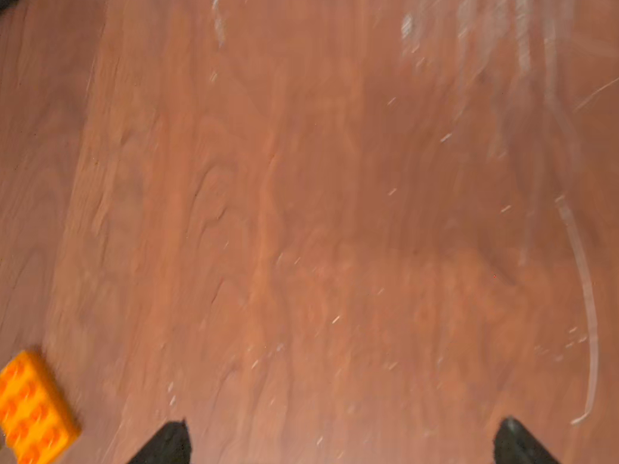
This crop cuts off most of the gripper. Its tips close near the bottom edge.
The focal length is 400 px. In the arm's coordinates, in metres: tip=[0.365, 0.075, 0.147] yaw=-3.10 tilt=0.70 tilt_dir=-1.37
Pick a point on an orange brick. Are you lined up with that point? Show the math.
Orange brick: pixel (30, 408)
Going straight down, the gripper lands at: (379, 370)
Gap right in the image ≈ -0.215 m
Gap up in the image ≈ -0.026 m
Image right, in the arm's axes = (cos(yaw), sin(yaw)) = (cos(-3.10), sin(-3.10)) = (-0.999, -0.042)
Image up, in the arm's axes = (-sin(yaw), cos(yaw)) = (0.042, -0.999)
Move = gap right × image right + gap up × image up = -0.215 × (-0.999, -0.042) + (-0.026) × (0.042, -0.999) = (0.214, 0.035) m
Goal = tip + move = (0.365, 0.075) + (0.214, 0.035) = (0.579, 0.110) m
Distance to move = √(0.214² + 0.035²) = 0.217 m
Lined up (within 0.02 m)? 0.217 ≥ 0.02, so no
